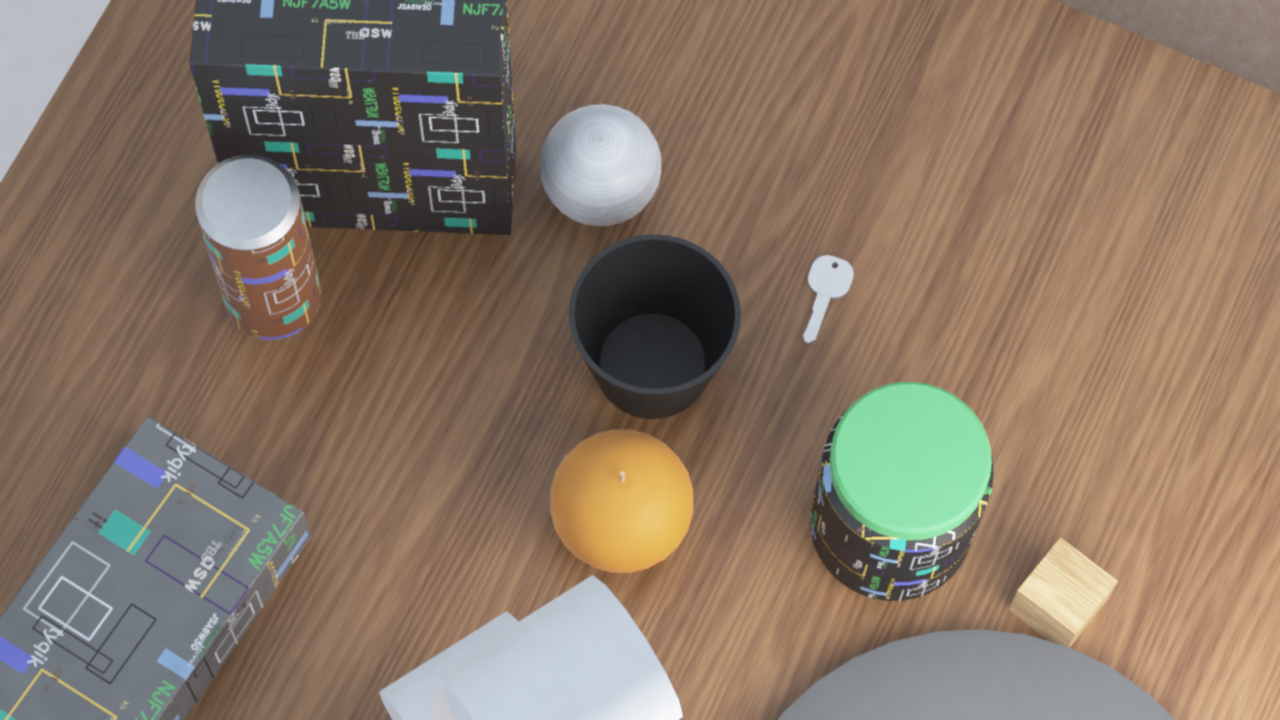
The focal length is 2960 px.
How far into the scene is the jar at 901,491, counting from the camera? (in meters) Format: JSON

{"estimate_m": 1.47}

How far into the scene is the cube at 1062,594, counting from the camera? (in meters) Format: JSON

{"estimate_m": 1.54}

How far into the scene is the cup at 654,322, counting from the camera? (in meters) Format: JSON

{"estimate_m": 1.62}

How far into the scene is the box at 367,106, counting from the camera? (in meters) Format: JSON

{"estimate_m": 1.50}

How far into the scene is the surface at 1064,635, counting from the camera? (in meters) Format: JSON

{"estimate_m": 1.54}

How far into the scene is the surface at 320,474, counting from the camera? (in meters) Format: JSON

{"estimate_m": 1.59}

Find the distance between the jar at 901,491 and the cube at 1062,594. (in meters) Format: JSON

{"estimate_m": 0.12}

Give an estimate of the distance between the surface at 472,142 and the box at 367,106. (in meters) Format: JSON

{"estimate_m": 0.06}

